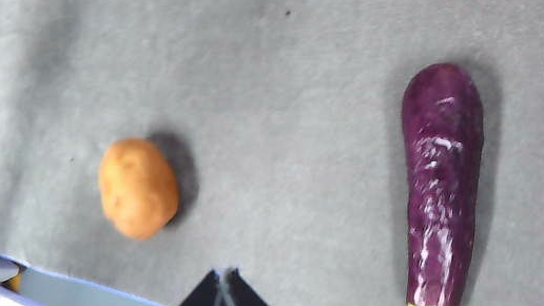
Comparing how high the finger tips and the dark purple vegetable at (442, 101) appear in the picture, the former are lower.
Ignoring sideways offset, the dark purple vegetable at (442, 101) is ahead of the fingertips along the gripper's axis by 15.1 centimetres.
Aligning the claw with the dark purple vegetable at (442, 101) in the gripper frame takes 12.1 centimetres to the right and 2.1 centimetres up.
